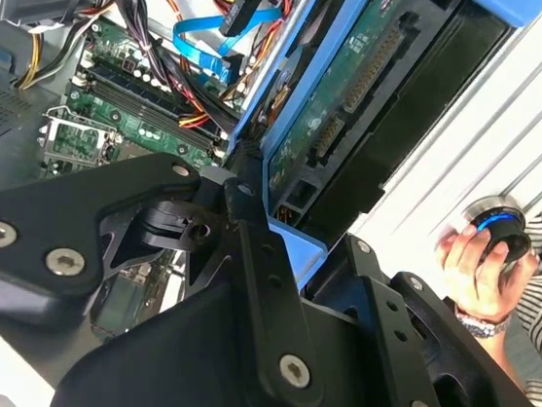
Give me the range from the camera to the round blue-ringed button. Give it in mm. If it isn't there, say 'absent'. ~439 mm
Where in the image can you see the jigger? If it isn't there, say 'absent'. absent
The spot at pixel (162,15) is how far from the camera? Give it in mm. ~348 mm
